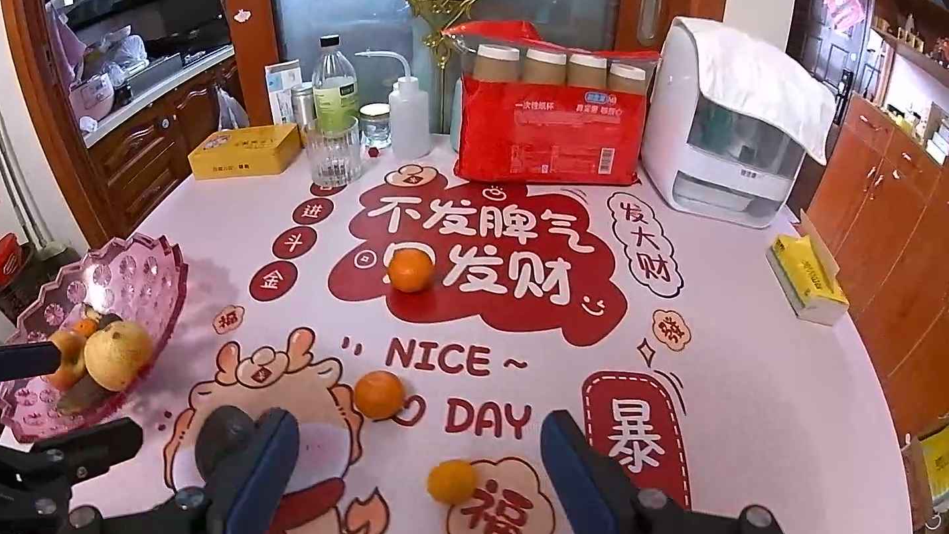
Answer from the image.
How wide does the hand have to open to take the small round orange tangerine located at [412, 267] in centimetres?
about 5 cm
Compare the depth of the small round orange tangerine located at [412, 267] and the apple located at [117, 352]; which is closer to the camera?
the apple
